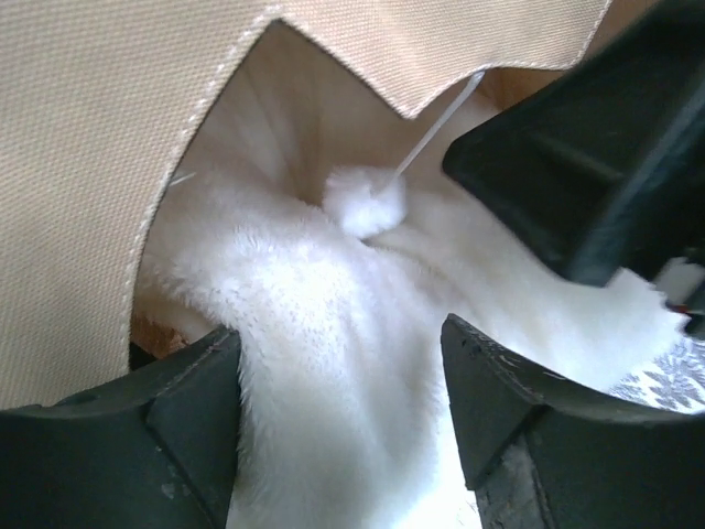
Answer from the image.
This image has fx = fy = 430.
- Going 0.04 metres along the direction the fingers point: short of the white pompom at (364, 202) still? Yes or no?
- yes
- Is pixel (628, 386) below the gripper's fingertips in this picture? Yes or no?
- yes
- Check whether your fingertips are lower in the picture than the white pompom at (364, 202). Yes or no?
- yes
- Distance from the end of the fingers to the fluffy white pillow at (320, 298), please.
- about 0.015 metres
